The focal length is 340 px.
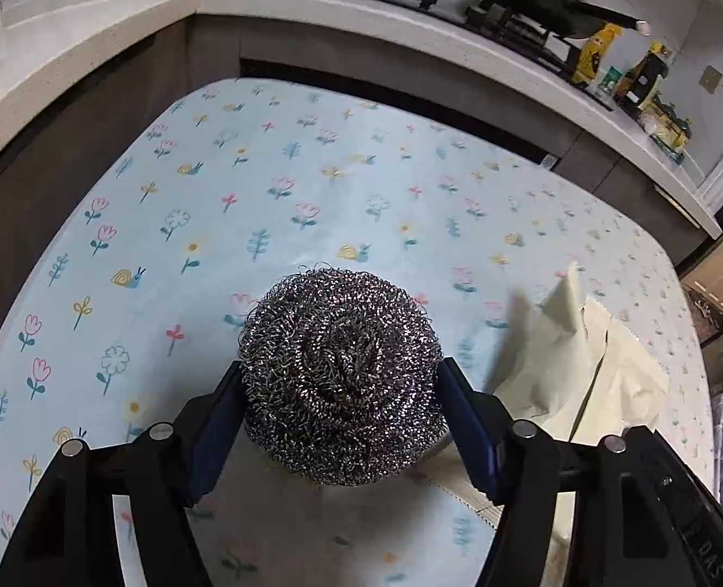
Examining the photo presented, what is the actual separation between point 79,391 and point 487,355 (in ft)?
0.736

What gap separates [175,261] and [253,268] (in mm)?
47

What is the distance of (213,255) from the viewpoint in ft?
0.586

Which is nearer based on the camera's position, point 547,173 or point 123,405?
point 123,405

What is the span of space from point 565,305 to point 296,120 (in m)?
0.257

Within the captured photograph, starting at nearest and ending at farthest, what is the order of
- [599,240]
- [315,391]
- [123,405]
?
[315,391] → [123,405] → [599,240]

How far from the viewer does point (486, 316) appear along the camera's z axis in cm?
20.0

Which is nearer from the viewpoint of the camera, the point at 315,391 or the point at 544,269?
the point at 315,391

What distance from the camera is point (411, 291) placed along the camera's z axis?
0.197m

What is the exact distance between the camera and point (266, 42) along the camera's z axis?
0.390 m

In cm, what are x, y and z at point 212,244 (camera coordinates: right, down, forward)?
(-8.7, -2.8, 18.2)

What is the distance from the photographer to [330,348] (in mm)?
103

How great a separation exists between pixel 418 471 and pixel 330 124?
274 millimetres

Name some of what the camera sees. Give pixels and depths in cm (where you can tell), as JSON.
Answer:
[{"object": "round steel wool scrubber", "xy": [342, 375], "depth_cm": 9.9}, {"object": "white kitchen counter", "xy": [66, 57]}, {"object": "floral tablecloth", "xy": [230, 193], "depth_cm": 20.6}]

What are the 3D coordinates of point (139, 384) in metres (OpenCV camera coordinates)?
(-0.106, 0.046, 0.132)

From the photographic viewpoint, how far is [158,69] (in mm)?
329

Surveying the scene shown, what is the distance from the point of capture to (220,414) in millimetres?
84

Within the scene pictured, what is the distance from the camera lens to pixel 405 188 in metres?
0.246
